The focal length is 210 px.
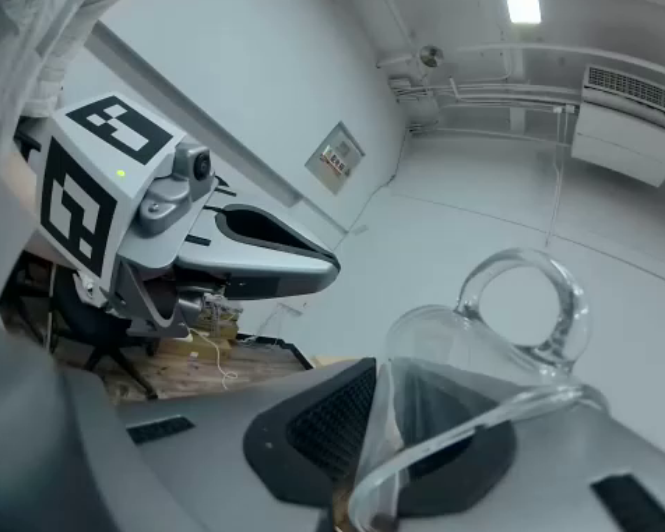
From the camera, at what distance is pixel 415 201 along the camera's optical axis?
1.876m

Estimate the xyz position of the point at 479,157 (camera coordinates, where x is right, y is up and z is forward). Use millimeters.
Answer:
(1373, 1071, 1559)

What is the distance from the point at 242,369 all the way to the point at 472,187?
2.441 meters

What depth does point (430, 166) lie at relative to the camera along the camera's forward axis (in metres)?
1.900

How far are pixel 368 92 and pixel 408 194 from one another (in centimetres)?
109.0

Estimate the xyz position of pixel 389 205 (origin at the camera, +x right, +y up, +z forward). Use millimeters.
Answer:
(571, 627, 2069)

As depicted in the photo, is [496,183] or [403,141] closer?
[496,183]

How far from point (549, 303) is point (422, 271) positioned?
0.972 meters

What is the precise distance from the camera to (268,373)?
1.665 meters

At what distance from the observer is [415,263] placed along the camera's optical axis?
65.41 inches

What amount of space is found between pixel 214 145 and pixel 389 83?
1.746 metres

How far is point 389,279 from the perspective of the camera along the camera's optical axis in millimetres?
1771

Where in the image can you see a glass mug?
(440, 333)

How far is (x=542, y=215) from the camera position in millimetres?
1062

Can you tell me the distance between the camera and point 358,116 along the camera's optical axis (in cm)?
171.1

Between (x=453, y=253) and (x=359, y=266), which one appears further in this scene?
(x=359, y=266)

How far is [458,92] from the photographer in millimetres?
1304

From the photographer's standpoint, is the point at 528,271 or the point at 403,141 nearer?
the point at 528,271
